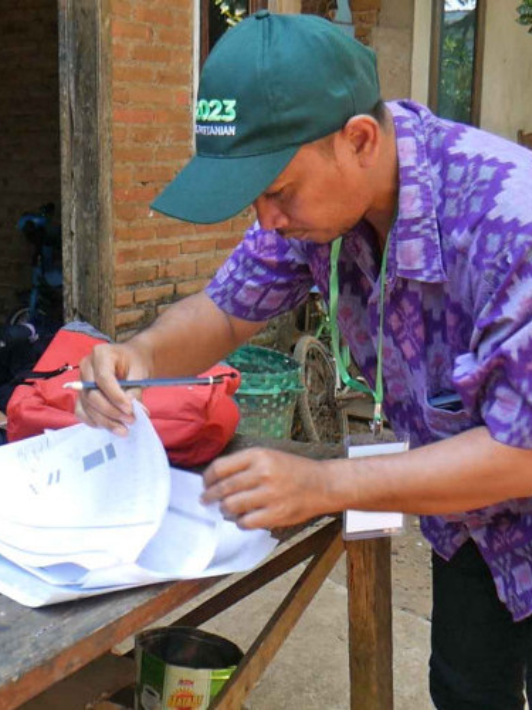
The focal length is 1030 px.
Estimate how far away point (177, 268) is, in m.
5.062
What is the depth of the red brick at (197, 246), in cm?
519.9
